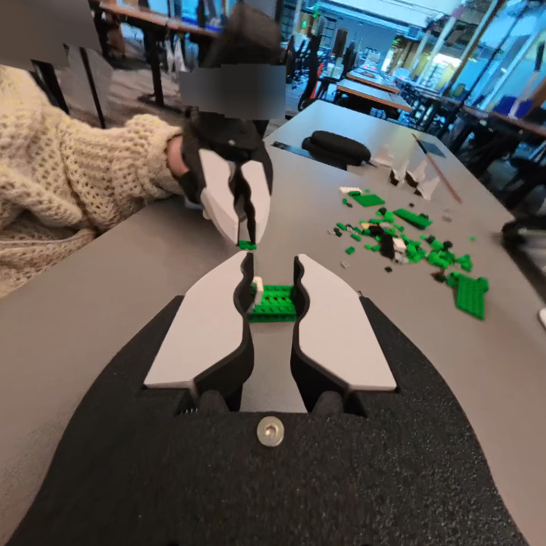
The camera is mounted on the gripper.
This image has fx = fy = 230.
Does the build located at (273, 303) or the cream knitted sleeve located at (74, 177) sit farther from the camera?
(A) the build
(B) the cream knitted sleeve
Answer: B
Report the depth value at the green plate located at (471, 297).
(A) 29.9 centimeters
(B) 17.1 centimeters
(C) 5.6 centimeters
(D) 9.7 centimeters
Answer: A
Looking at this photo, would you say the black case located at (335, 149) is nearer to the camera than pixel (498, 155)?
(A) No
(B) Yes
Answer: B
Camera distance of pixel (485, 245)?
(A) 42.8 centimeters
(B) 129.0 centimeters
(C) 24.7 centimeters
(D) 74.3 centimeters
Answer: A
